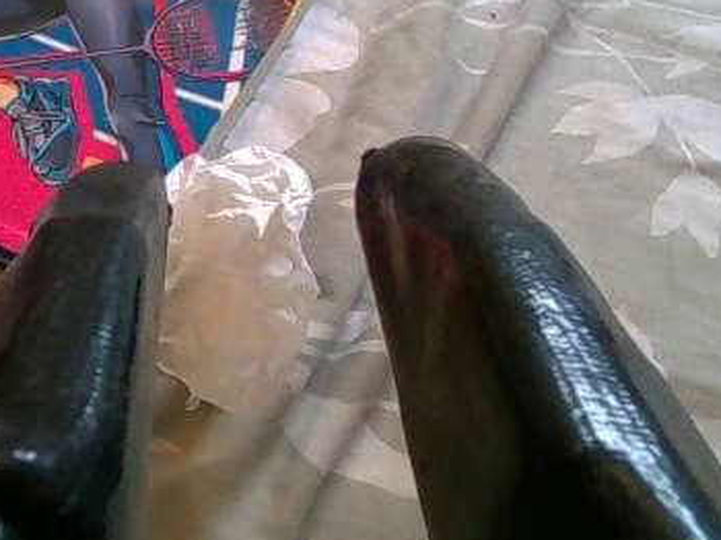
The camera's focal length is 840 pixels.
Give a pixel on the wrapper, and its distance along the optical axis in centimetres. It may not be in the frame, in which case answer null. x=233, y=275, 21.6cm
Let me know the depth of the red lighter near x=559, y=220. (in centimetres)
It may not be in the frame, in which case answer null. null
